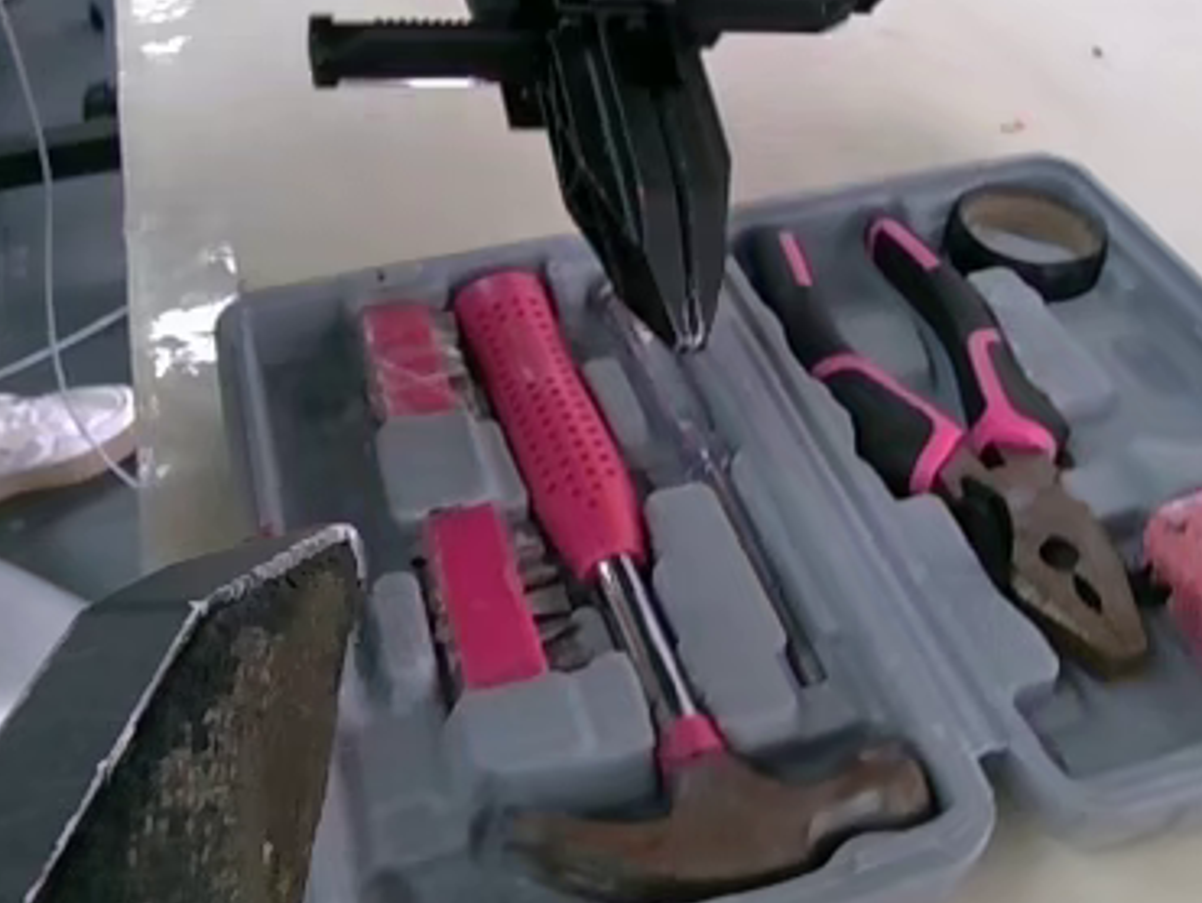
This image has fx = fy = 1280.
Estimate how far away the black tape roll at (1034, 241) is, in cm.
33.8
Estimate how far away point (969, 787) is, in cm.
22.3
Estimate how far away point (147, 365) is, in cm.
33.1
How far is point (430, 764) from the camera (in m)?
0.235
